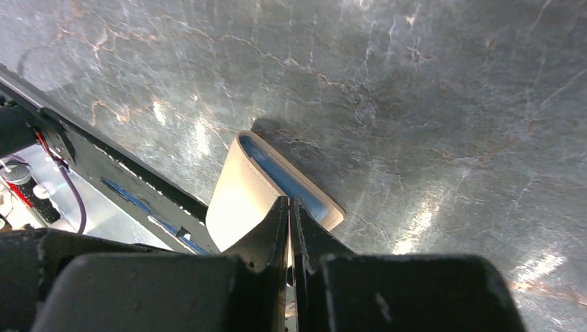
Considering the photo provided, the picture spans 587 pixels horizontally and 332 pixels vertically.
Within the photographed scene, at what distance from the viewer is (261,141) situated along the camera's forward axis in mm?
175

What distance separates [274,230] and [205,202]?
189 mm

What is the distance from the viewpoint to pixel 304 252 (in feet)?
0.256

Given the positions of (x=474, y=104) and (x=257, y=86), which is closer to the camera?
(x=474, y=104)

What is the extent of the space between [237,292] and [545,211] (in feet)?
0.409

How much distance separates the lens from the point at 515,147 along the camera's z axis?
0.338 feet

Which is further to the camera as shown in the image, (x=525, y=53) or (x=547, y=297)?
(x=547, y=297)

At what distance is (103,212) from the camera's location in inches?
20.44

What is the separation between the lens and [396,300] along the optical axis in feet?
0.100

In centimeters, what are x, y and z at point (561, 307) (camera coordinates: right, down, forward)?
(11.5, 6.0, 12.6)

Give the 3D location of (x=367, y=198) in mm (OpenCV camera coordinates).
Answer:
(39, 16, 155)

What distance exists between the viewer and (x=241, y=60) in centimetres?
15.3

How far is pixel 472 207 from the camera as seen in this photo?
4.88 inches

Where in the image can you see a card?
[289,273]

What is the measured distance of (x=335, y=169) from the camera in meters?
0.157

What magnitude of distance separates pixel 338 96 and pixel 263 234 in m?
0.071

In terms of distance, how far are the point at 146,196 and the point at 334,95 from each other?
0.294m

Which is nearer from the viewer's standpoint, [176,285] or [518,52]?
[176,285]
